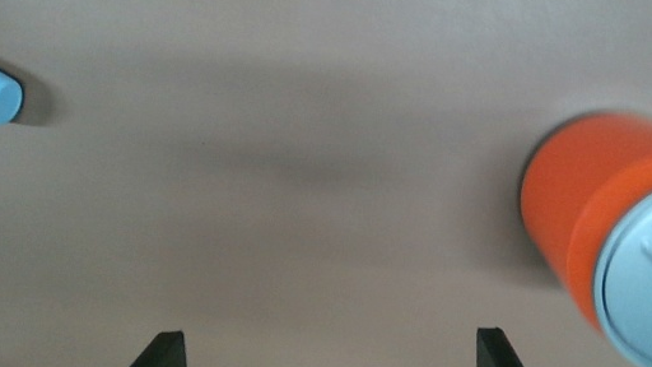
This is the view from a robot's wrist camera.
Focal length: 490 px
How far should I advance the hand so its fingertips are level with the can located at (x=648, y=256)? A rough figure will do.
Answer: 18 cm
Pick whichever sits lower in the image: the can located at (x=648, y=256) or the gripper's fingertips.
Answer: the gripper's fingertips
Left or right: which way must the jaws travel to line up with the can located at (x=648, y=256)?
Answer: right
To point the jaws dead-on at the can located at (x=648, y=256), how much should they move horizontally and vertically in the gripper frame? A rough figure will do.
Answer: 21 cm right; 3 cm down
